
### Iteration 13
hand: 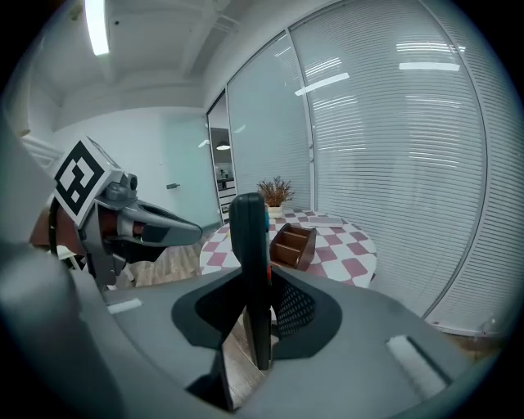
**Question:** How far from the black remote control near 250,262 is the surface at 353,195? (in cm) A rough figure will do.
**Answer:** 80

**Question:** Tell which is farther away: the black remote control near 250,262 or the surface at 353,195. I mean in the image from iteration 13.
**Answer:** surface at 353,195


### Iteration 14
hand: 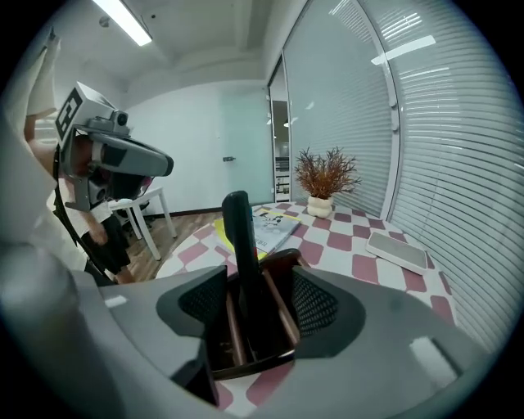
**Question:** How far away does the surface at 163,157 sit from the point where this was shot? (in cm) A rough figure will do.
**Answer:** 11

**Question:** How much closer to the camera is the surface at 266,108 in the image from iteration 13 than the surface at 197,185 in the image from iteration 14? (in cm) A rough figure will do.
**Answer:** 122

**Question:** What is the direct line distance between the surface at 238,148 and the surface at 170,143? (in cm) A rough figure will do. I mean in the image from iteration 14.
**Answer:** 130

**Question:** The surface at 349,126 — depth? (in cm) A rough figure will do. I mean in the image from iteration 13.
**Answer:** 55

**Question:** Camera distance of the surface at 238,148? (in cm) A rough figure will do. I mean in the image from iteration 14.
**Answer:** 204

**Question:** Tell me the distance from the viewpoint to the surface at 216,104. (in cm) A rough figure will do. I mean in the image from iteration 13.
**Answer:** 170

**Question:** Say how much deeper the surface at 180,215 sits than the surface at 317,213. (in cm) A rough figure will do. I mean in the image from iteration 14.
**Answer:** 187

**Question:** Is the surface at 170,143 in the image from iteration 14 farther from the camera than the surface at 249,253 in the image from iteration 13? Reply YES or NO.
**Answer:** YES

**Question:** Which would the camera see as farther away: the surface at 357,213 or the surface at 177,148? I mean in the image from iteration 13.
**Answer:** surface at 177,148

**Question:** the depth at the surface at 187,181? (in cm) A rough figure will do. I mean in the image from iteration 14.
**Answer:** 211

